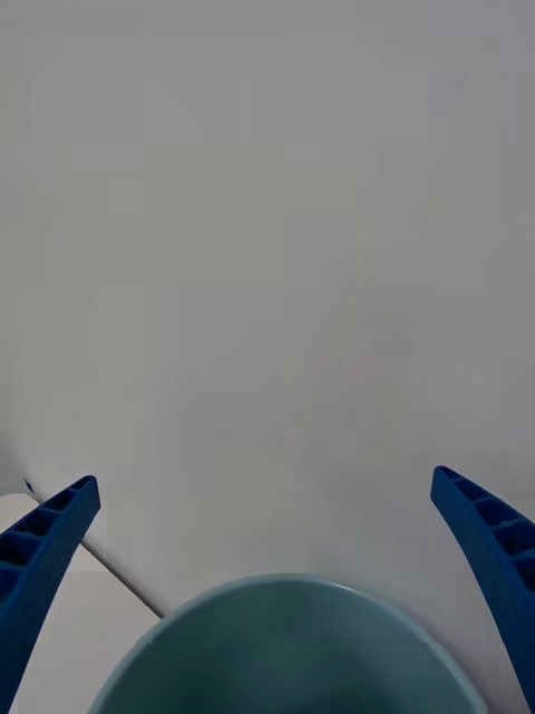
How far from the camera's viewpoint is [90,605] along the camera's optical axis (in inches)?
19.01

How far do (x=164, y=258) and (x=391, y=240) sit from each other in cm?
14.8

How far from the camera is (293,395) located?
0.762 ft

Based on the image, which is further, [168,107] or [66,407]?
[66,407]

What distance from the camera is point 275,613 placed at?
0.239 metres

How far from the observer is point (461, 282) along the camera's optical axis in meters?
0.157

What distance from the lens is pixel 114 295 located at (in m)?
0.322

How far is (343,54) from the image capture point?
157 millimetres

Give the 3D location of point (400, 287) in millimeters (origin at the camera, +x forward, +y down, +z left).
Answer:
(173, -29, -54)

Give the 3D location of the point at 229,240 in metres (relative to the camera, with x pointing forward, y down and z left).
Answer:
(0.226, -0.062, 0.017)

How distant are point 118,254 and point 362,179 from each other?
190 millimetres

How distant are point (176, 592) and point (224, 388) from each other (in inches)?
10.50

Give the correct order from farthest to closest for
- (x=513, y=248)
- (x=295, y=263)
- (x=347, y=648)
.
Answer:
1. (x=347, y=648)
2. (x=295, y=263)
3. (x=513, y=248)

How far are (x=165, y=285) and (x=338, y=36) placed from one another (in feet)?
0.538

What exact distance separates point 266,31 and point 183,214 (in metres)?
0.098

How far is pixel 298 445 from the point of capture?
9.54 inches

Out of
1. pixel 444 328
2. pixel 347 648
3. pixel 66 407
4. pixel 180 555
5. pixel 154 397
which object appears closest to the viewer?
pixel 444 328

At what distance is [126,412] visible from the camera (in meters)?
0.370

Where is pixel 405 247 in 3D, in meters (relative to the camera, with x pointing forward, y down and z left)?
(0.166, -0.043, -0.054)

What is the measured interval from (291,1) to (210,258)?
118 millimetres

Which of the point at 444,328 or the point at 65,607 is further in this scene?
the point at 65,607

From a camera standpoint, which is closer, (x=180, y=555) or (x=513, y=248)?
(x=513, y=248)

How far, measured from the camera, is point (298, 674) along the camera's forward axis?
0.814 feet
